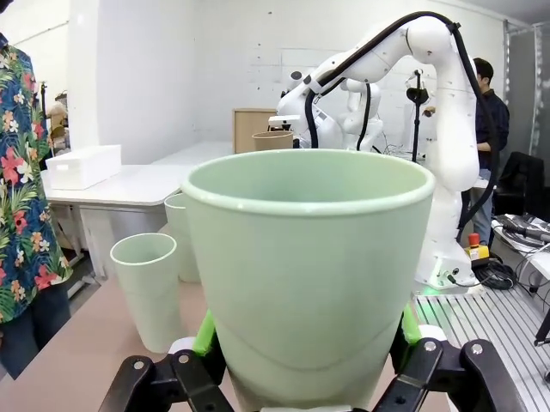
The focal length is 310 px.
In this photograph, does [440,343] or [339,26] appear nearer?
[440,343]

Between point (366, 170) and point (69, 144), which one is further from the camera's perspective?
point (69, 144)

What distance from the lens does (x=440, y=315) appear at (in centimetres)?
68.2

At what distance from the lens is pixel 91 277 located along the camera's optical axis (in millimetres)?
2096

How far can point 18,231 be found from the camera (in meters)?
0.527

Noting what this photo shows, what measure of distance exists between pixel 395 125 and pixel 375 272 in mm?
3391

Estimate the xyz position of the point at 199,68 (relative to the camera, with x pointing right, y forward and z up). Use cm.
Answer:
(-88.2, 327.9, 164.9)

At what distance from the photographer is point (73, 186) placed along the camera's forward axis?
119.6cm

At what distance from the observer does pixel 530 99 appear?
2387 mm

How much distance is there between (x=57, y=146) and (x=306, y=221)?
2.759 m

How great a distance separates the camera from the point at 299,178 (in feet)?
0.423

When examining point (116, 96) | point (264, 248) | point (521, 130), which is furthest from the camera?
point (521, 130)

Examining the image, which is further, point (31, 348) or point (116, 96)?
point (116, 96)

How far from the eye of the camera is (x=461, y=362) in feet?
0.275

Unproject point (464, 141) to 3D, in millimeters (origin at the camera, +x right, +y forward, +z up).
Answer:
(445, 634, 165)

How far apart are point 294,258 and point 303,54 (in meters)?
3.556

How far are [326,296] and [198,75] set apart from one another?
3743 mm

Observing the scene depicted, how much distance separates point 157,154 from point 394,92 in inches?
96.28

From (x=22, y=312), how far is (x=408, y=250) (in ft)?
2.755

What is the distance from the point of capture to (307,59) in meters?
3.169

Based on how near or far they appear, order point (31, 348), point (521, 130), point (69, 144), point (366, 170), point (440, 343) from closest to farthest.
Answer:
point (440, 343)
point (366, 170)
point (31, 348)
point (69, 144)
point (521, 130)

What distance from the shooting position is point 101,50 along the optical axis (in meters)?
1.597

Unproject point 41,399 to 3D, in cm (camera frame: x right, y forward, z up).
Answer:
(-31.7, 27.6, -25.5)
